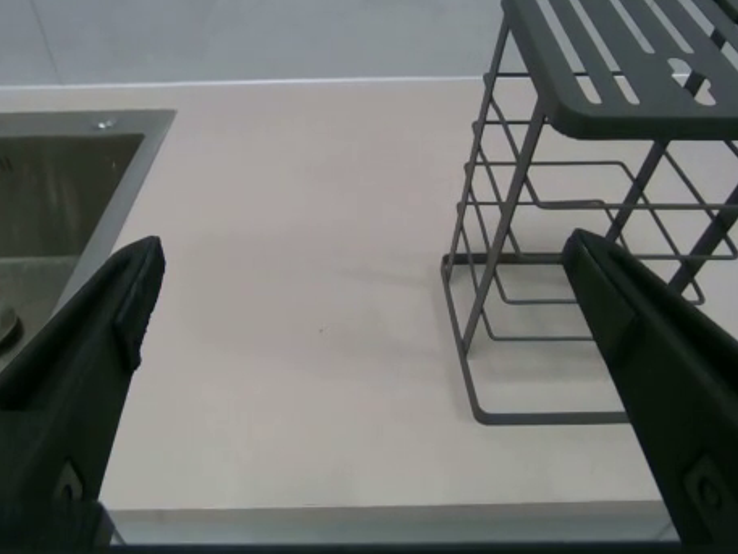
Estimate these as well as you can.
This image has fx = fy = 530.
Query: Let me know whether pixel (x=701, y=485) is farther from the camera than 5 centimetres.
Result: yep
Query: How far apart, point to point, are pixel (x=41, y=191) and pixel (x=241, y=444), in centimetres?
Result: 48.2 centimetres
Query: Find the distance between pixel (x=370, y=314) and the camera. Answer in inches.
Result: 15.0 inches
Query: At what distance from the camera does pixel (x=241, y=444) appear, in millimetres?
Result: 300 millimetres
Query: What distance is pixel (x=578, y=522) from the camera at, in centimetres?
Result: 29.0 centimetres
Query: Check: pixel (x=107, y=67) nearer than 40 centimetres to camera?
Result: nope
